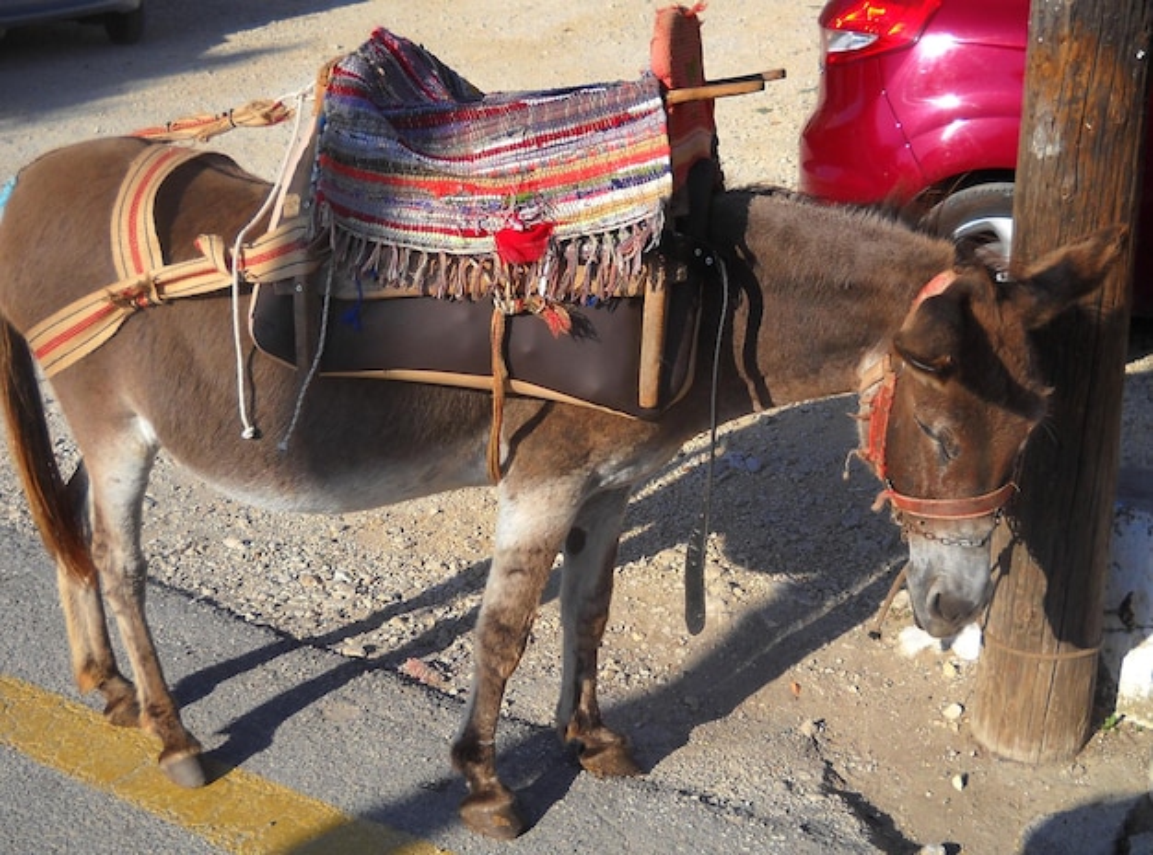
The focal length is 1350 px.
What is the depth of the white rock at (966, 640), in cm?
403.5
